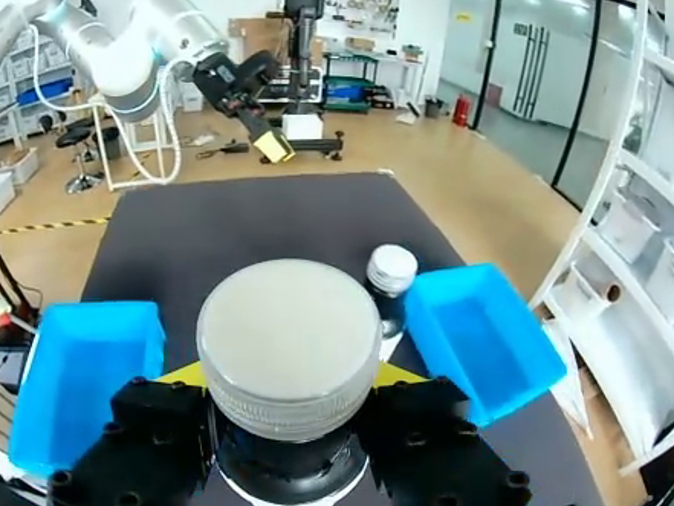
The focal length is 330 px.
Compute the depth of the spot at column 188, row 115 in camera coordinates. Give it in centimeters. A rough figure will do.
318
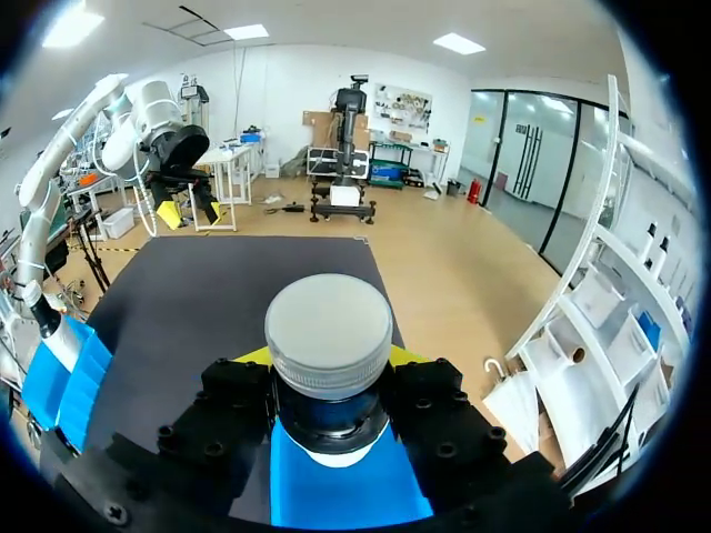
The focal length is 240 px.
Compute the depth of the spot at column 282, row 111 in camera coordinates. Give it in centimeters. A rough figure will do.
335
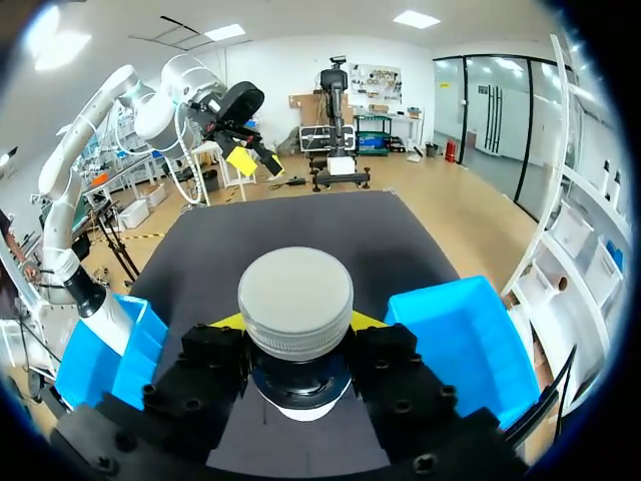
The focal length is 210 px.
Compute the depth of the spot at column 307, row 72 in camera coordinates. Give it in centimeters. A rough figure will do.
314
